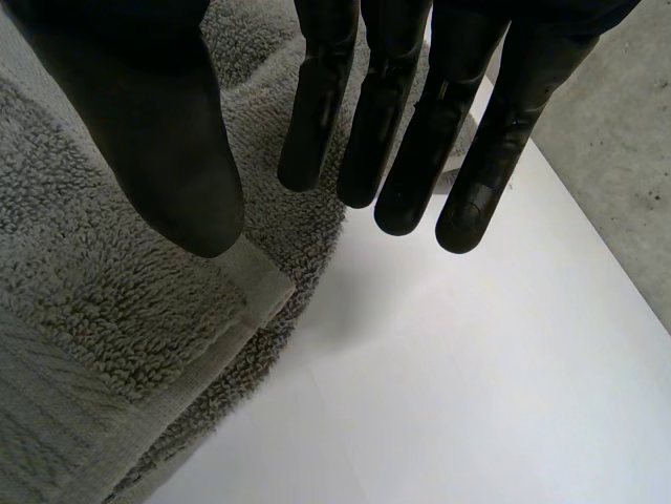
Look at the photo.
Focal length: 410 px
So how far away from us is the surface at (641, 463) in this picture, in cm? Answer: 29.7
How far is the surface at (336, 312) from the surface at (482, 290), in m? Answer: 0.137
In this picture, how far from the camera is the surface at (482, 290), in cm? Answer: 28.4
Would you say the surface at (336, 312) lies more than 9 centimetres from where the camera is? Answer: Yes.
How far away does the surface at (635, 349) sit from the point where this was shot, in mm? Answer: 413
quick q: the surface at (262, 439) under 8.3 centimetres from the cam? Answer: No.
